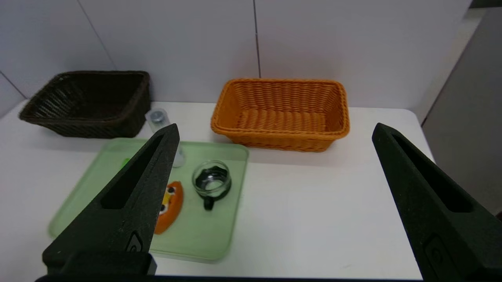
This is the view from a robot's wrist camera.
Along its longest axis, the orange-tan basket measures 0.291 m.
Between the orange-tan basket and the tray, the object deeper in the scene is the orange-tan basket.
